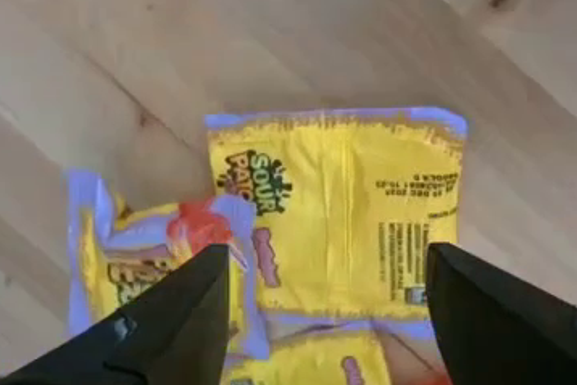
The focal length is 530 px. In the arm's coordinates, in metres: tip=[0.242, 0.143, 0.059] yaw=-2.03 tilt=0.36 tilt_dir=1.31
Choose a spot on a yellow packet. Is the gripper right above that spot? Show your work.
Yellow packet: pixel (347, 174)
Going straight down, the gripper lands at: (391, 174)
Gap right in the picture ≈ -0.013 m
Gap up in the picture ≈ -0.001 m
Picture right, in the arm's axes = (cos(yaw), sin(yaw)) = (cos(-2.03), sin(-2.03)) = (-0.443, -0.896)
Picture up, in the arm's axes = (-sin(yaw), cos(yaw)) = (0.896, -0.443)
Move = gap right × picture right + gap up × picture up = -0.013 × (-0.443, -0.896) + (-0.001) × (0.896, -0.443) = (0.005, 0.012) m
Target = tip + move = (0.242, 0.143) + (0.005, 0.012) = (0.247, 0.155) m
Length of the move = √(0.005² + 0.012²) = 0.013 m
Lined up (within 0.02 m)? 0.013 < 0.02, so yes
